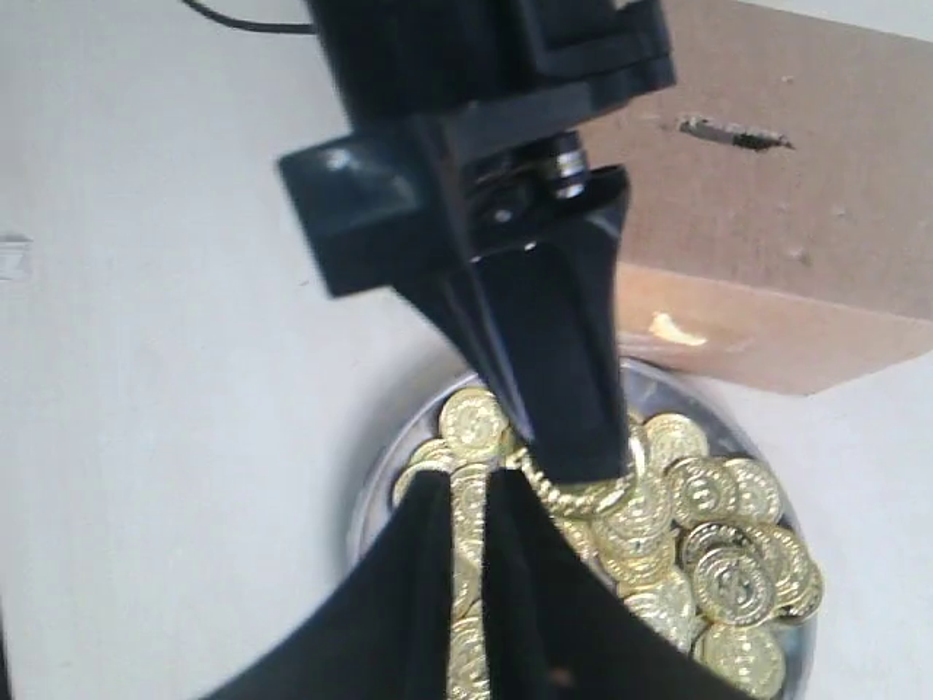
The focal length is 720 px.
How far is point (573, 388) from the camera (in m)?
0.159
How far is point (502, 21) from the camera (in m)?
0.124
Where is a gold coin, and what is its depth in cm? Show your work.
Location: (471, 422)
Opposite edges: (456, 394), (490, 458)
Span in pixels = sqrt((490 - 456)^2 + (458 - 394)^2) = 72 px
True span: about 3.4 cm
Distance from the camera = focal length * true span / span in pixels = 720 * 3.4 / 72 = 34.0 cm
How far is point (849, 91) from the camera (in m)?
0.295
